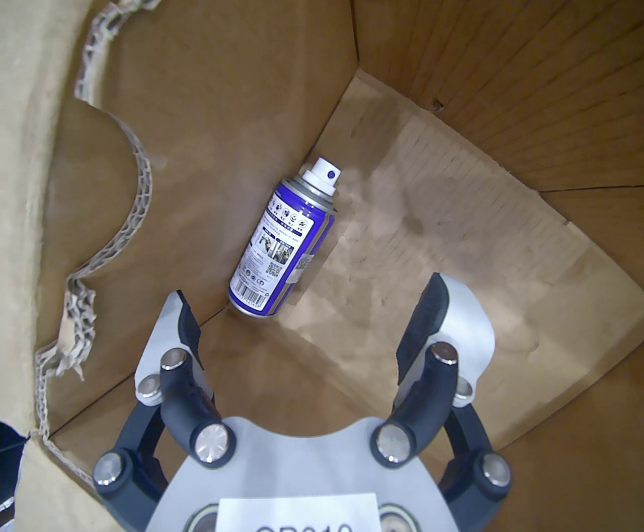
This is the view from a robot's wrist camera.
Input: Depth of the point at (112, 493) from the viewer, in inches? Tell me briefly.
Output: The range from the camera to the point at (112, 493) is 2.5in.
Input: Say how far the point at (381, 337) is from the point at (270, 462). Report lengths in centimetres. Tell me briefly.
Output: The estimated distance from the point at (270, 462) to the point at (381, 337) is 16.8cm.
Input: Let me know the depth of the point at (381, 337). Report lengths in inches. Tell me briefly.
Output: The estimated depth of the point at (381, 337) from the camera is 8.4in.
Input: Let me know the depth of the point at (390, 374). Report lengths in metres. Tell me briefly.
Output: The range from the camera to the point at (390, 374) is 0.223m.
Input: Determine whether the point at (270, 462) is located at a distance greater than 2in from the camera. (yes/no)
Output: Yes.
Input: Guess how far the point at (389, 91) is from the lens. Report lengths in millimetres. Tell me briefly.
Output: Seen from the camera, the point at (389, 91) lies at a depth of 161mm.
